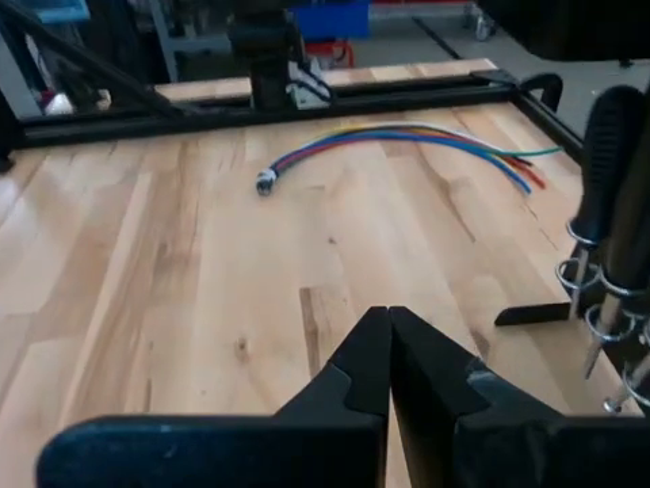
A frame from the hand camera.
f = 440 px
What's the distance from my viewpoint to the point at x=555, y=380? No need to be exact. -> About 31 centimeters.
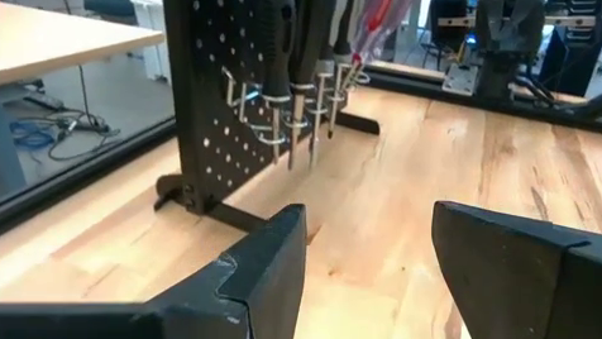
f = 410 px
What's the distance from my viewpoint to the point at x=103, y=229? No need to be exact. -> About 36 centimeters.
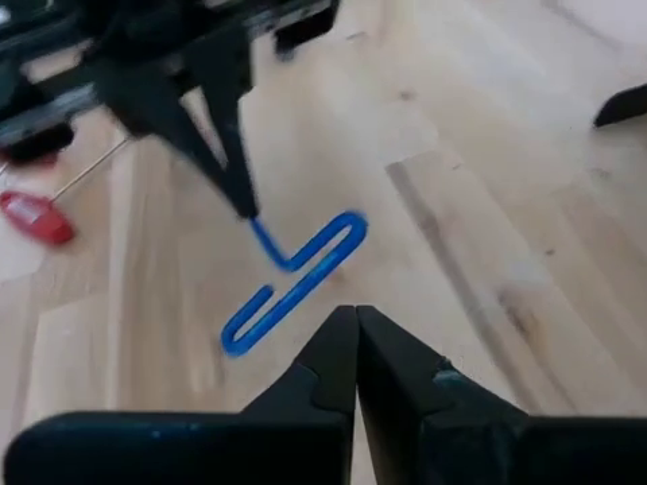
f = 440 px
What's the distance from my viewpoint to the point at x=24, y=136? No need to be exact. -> About 19 centimeters.
